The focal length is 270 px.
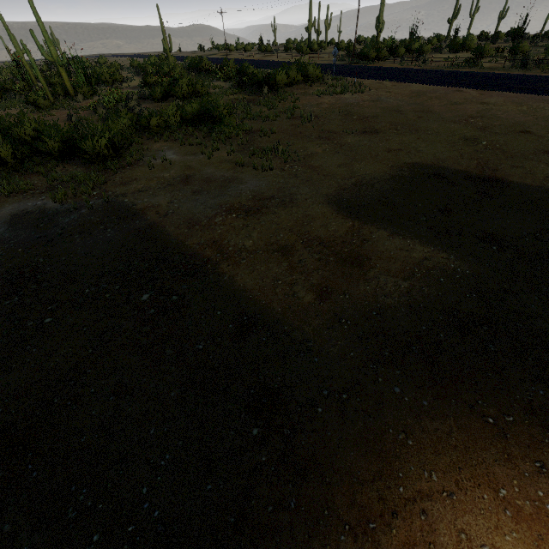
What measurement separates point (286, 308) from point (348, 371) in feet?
6.01

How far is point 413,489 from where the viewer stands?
3.37m

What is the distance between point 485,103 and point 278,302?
2073cm

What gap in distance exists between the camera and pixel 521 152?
11.4m

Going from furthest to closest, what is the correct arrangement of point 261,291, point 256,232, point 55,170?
point 55,170
point 256,232
point 261,291

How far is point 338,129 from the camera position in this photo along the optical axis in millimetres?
15711

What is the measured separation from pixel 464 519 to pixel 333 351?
255cm

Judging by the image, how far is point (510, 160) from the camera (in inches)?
425

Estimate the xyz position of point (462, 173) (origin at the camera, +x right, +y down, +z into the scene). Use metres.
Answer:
(7.04, -3.77, 10.27)

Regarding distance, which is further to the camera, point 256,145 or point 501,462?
point 256,145

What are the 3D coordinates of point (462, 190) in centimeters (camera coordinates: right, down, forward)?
(638, -286, 930)

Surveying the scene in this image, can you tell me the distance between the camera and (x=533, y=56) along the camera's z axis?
104ft

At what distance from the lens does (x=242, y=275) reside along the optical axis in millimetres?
6730

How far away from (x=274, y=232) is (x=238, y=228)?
3.80 feet

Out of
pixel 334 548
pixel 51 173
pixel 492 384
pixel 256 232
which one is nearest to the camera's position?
pixel 334 548

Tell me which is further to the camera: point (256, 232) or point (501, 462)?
point (256, 232)

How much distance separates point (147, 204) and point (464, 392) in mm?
10647

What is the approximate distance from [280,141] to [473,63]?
28.4 m

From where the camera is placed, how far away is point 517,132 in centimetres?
1314

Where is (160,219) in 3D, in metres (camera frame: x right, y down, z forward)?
(-3.82, -1.86, 9.23)

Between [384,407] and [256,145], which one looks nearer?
[384,407]

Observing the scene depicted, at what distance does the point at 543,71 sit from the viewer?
24219mm

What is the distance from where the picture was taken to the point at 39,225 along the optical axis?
949cm
